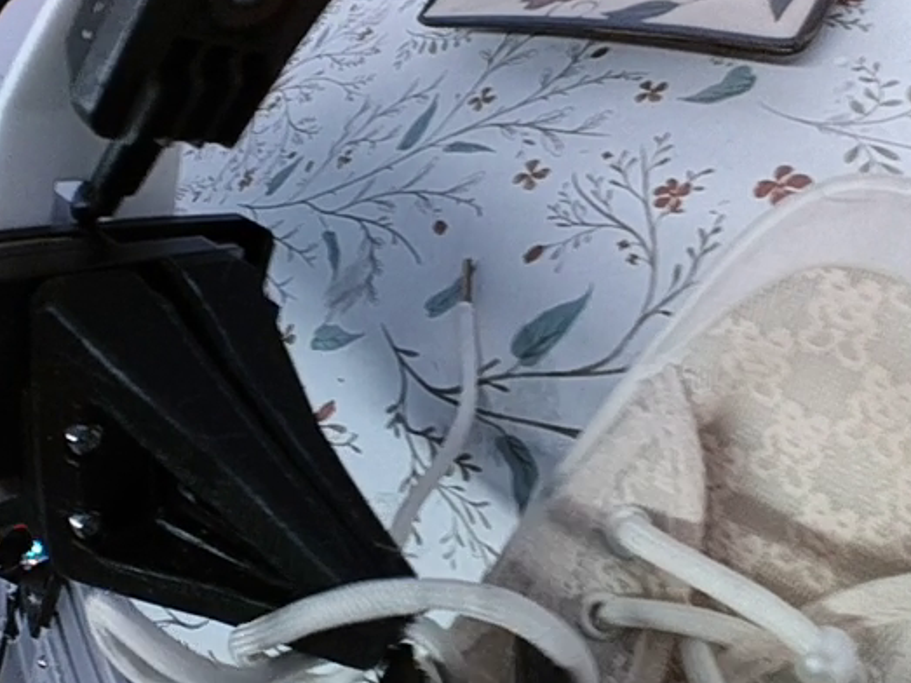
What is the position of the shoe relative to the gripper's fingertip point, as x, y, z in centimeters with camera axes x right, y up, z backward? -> (5.5, 2.1, -0.2)
